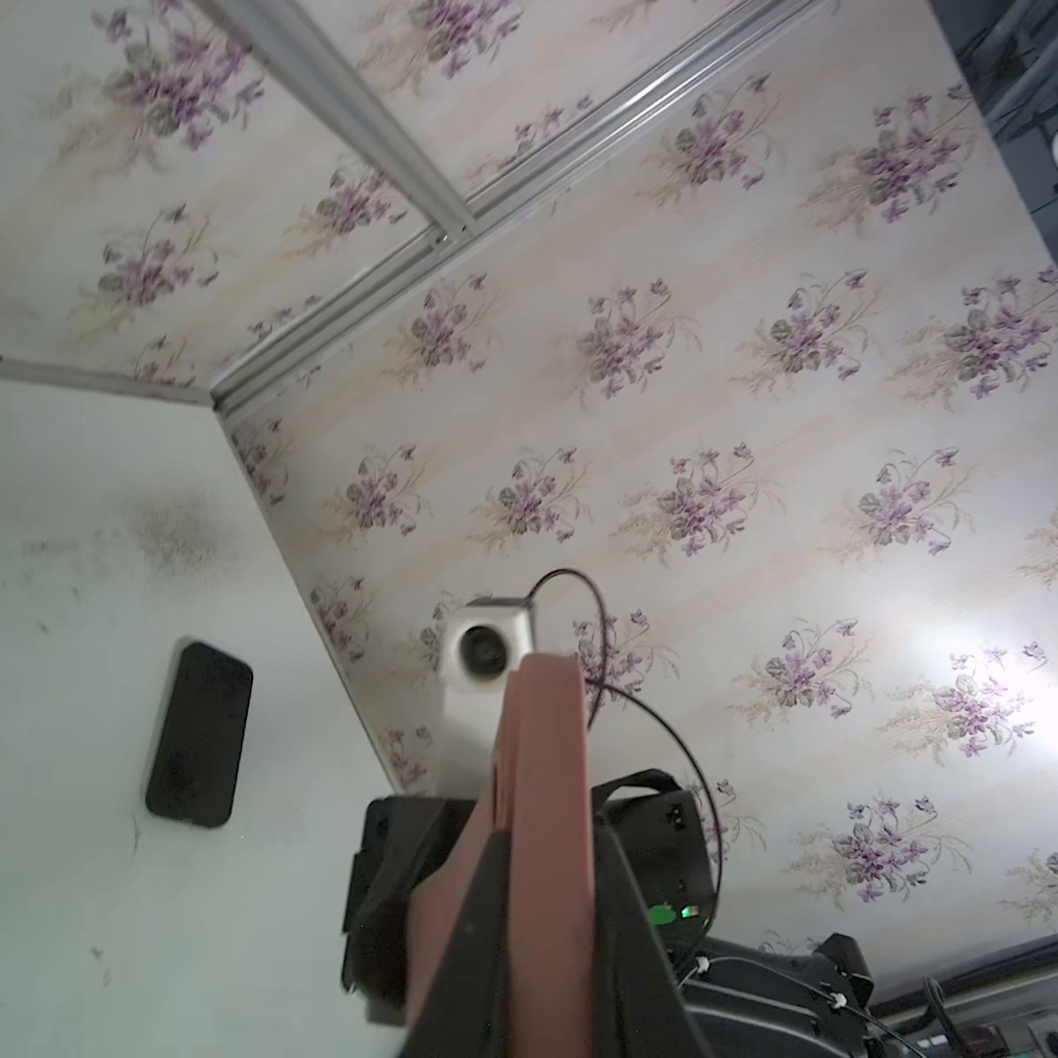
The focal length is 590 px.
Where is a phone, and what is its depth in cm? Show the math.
Pixel: (197, 762)
Edges: (162, 725), (242, 744)
Size in pixels = √((242 − 162)² + (744 − 725)²) = 82 px
True size ≈ 7.0 cm
Distance = focal length × true size ÷ size in pixels = 590 × 7.0 ÷ 82 = 50.4 cm
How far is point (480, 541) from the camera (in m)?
0.80
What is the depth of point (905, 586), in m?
0.71
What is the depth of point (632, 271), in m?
0.73
